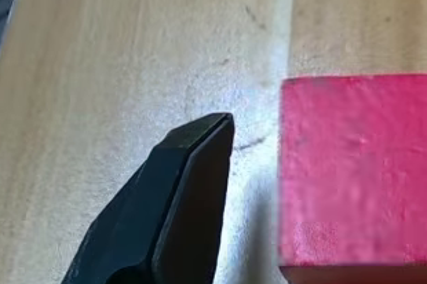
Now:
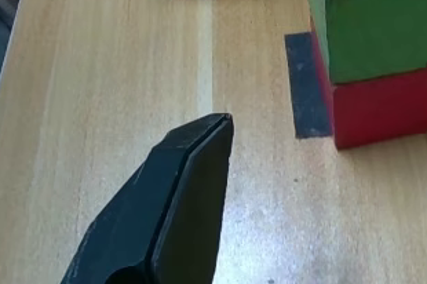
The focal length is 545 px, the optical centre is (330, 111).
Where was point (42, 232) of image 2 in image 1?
[94, 39]
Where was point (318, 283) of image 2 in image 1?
hidden
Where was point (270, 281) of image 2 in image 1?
hidden
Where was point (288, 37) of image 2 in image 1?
out of view
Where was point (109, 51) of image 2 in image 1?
out of view
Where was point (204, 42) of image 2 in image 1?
out of view
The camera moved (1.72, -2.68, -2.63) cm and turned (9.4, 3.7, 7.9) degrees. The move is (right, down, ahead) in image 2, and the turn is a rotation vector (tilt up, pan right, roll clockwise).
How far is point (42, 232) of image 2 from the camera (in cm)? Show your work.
Same point in image 1: (94, 39)
Lens distortion: too large to triangulate
Depth: about 18.9 cm
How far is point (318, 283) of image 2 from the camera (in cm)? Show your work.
Same point in image 1: hidden, so can't triangulate
Depth: about 17.7 cm
